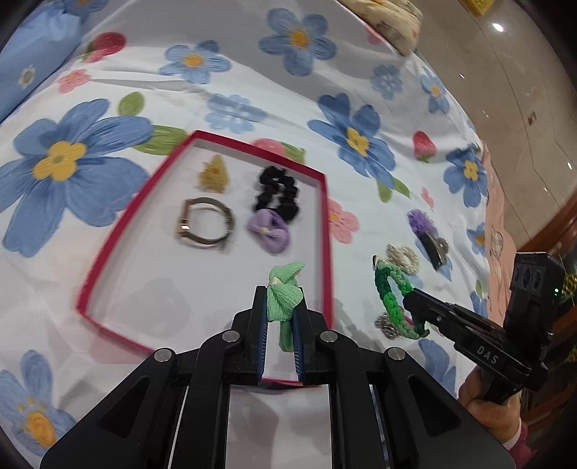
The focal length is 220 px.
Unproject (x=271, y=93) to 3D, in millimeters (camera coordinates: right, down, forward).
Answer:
(-15, -309, 406)

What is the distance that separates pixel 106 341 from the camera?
12.3 centimetres

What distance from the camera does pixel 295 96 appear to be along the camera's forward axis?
433 mm

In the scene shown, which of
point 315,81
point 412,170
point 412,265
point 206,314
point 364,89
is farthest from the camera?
point 412,170

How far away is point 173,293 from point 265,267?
0.321 feet

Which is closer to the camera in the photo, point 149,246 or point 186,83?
point 149,246

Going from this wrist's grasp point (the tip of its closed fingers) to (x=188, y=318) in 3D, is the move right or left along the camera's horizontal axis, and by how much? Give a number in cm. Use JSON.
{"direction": "left", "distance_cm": 7.7}

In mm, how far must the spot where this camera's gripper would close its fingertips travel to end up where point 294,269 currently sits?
19

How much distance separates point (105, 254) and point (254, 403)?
0.562ft

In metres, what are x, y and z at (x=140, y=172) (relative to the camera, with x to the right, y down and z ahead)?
(-0.166, -0.078, 0.223)

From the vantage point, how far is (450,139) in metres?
0.55

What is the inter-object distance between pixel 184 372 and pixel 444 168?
865mm

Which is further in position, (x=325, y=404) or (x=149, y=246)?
(x=149, y=246)

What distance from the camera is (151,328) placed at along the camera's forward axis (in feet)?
0.49

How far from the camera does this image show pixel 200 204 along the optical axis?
24.3cm

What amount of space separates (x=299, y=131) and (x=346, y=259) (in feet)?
0.88

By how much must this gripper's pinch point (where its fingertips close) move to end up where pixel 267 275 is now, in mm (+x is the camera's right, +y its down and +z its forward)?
(-10, 5, 96)

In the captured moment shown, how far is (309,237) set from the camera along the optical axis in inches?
10.98

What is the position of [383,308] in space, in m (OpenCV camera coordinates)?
(0.142, 0.096, 0.265)

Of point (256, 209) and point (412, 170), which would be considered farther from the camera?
point (412, 170)

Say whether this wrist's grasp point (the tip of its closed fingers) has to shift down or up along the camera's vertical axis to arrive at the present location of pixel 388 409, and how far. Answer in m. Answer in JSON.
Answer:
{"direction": "down", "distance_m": 0.021}

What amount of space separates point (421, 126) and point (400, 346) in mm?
647

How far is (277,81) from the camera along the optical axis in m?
0.41

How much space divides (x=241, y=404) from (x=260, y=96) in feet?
1.61

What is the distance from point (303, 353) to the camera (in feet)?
0.24

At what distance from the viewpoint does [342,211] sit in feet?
1.11

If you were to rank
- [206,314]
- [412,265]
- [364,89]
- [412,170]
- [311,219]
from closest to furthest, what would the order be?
[206,314], [311,219], [412,265], [364,89], [412,170]
